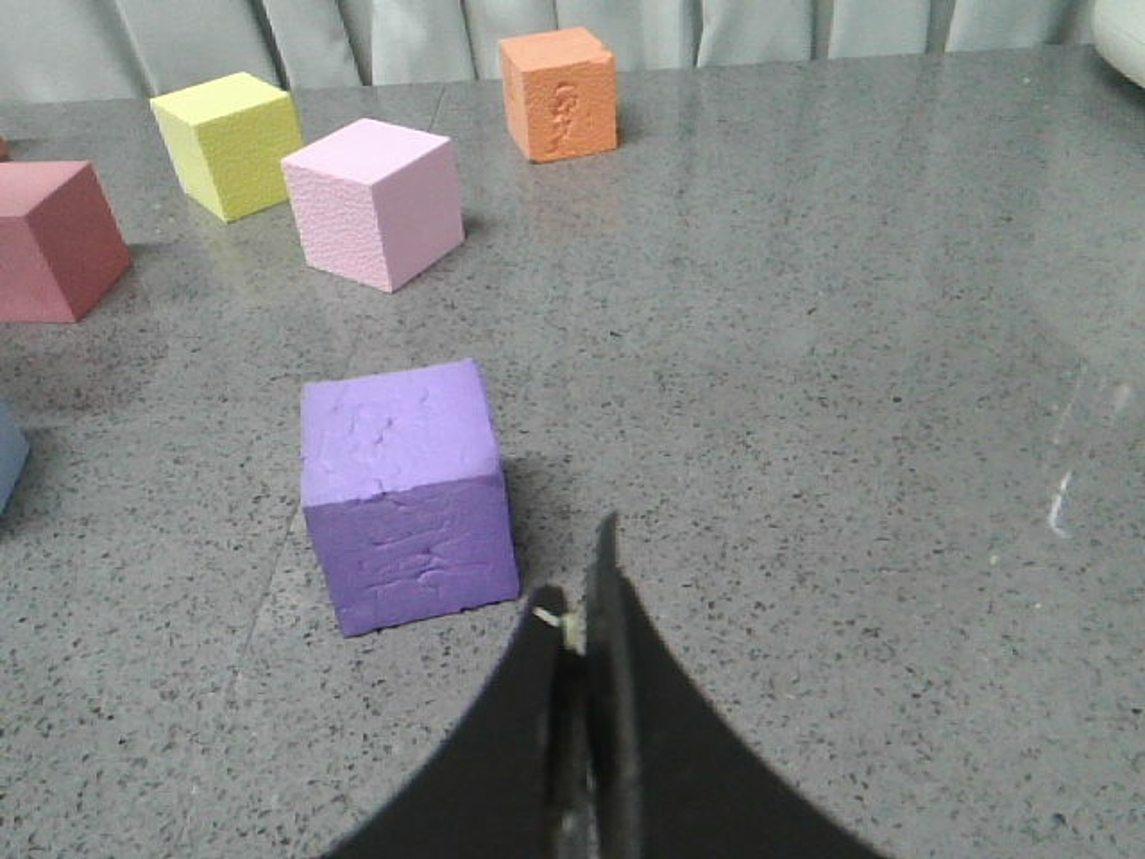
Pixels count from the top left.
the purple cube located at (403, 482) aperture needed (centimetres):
5.8
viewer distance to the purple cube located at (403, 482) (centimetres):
25.8
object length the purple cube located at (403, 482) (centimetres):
8.1
